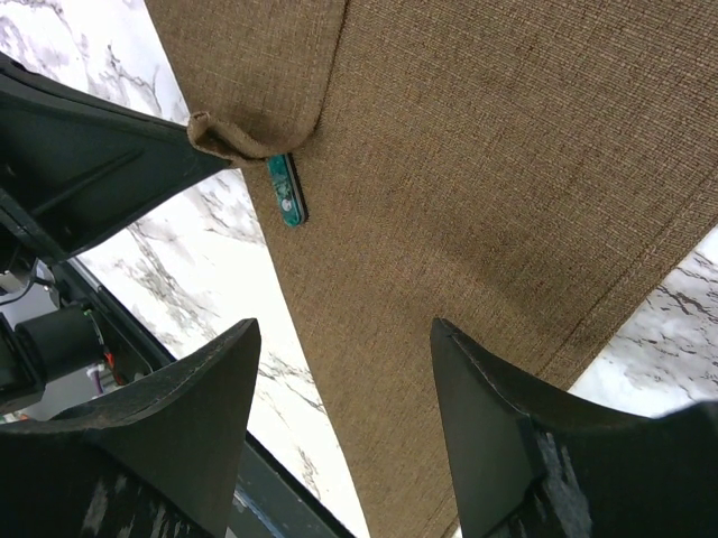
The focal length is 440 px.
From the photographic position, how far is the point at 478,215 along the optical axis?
176mm

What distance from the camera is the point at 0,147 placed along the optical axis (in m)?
0.161

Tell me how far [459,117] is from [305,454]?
24.2 cm

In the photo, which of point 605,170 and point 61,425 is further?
point 605,170

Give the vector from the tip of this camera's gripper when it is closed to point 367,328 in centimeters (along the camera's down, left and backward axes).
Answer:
(1.0, -0.9, -8.0)

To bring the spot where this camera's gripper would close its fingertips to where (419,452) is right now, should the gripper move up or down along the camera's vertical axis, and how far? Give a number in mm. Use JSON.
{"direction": "down", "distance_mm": 77}

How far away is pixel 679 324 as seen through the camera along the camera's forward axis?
0.483 ft

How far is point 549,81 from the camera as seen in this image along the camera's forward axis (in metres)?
0.146

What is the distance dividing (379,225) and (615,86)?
0.106m

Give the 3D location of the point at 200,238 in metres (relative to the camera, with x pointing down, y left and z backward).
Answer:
(-0.023, 0.110, -0.299)

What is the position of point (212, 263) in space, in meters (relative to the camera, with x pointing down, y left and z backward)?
(-0.005, 0.102, -0.300)

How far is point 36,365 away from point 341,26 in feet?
1.277

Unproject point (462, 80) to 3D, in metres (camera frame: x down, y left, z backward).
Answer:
(-0.071, -0.037, -0.163)

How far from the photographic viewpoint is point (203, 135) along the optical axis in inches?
7.63

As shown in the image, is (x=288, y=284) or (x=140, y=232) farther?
(x=140, y=232)

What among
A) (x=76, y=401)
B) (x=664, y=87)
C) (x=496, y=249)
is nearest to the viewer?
(x=664, y=87)

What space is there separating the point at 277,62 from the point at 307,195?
0.064 metres

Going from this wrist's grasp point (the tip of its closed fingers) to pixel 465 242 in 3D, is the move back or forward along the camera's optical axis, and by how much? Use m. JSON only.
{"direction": "forward", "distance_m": 0.034}

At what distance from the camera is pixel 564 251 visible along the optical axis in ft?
0.525

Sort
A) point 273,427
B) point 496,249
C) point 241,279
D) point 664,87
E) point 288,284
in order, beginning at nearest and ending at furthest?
1. point 664,87
2. point 496,249
3. point 288,284
4. point 241,279
5. point 273,427

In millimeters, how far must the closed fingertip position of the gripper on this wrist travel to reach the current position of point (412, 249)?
65

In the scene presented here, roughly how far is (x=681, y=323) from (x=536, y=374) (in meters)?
0.055

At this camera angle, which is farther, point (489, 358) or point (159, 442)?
point (489, 358)

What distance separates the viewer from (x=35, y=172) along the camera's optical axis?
6.72 inches

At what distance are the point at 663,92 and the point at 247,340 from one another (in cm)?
14.4

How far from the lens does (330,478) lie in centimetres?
29.4

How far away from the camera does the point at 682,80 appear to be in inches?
4.97
